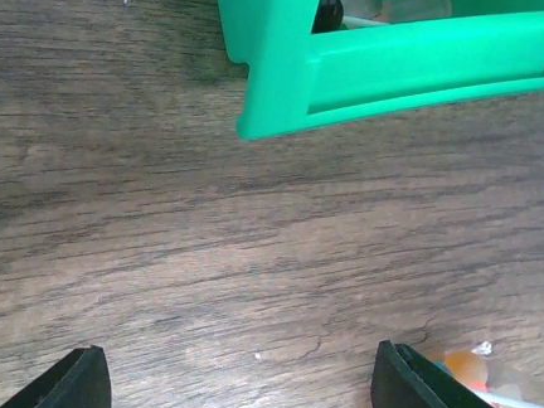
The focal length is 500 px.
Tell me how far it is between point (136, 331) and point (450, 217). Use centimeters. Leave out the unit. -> 12.1
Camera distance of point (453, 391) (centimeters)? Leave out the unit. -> 7.3
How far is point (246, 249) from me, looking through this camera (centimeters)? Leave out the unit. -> 15.8
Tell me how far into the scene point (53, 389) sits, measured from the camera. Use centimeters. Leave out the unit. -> 7.1
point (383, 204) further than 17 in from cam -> No
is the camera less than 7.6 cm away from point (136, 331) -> No
